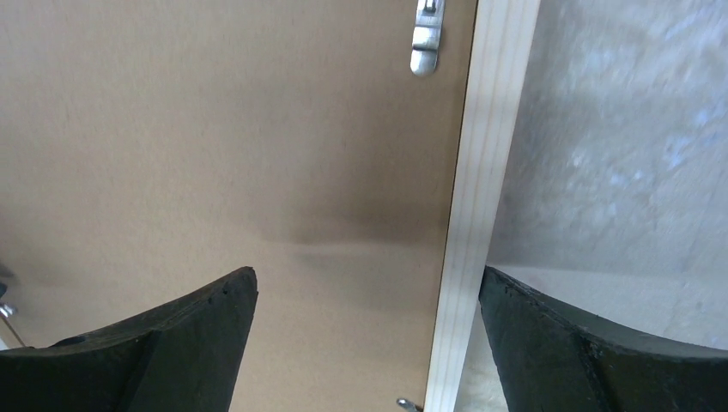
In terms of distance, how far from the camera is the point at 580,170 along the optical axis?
12.8 cm

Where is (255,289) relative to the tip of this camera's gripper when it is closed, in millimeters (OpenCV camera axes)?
(-44, 5, 0)

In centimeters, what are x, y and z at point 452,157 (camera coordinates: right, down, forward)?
(3.0, -1.9, 13.5)

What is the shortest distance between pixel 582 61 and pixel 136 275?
25.2 cm

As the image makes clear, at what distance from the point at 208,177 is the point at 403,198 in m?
0.090

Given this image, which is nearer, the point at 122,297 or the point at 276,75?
the point at 276,75

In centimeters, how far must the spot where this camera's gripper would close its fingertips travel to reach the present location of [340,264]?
3.0

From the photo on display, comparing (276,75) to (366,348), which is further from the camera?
(366,348)

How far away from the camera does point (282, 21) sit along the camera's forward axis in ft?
0.415

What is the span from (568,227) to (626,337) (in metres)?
0.072

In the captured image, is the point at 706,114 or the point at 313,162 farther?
the point at 313,162

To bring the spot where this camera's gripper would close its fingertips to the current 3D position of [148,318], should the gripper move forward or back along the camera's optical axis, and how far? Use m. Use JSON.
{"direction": "back", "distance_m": 0.058}

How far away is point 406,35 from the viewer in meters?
0.119

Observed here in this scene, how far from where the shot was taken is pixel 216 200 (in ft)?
0.575

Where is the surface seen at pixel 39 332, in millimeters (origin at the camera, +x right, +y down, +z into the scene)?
(-267, 98, 297)

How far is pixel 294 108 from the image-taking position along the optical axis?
14.1cm

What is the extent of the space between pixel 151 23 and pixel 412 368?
197 mm

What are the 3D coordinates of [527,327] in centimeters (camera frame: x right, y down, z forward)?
(4.3, 3.2, 10.3)

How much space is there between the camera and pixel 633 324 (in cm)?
15.6

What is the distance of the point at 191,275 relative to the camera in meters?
0.212

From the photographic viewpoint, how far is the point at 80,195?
19.9 cm

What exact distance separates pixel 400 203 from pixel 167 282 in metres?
0.157

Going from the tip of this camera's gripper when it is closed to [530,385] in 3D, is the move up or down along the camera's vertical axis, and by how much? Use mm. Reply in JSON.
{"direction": "down", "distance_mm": 21}

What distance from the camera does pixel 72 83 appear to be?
0.526 feet

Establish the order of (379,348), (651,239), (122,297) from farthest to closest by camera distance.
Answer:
(122,297), (379,348), (651,239)

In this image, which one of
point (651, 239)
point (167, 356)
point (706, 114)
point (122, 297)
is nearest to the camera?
point (167, 356)

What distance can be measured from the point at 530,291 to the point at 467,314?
57 mm
